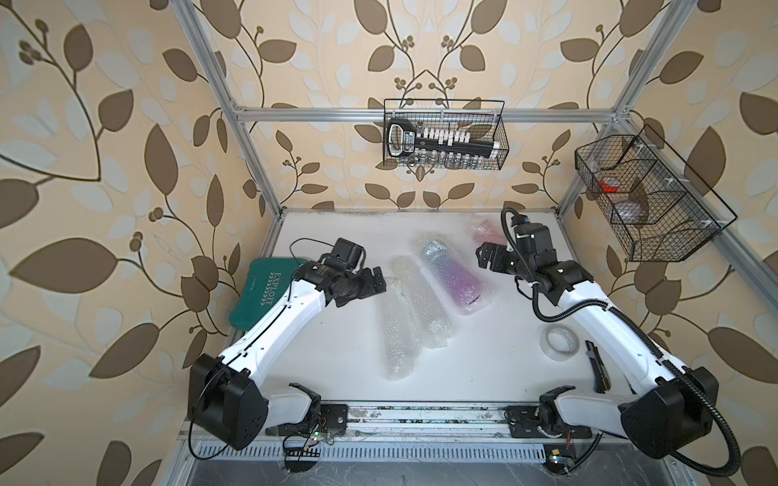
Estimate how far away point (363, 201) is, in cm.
124.1
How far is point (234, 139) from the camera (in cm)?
98.4
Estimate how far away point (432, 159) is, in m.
0.91
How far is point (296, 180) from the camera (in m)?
1.16
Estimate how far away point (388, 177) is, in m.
1.15
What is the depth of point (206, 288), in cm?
84.2
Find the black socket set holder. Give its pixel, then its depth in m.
(404, 139), 0.861 m
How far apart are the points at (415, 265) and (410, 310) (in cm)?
20.9
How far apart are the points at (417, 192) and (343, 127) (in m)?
0.38
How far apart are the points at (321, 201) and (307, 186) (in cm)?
8.9
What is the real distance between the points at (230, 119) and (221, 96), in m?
0.07
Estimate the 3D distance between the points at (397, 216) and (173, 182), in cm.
74.1
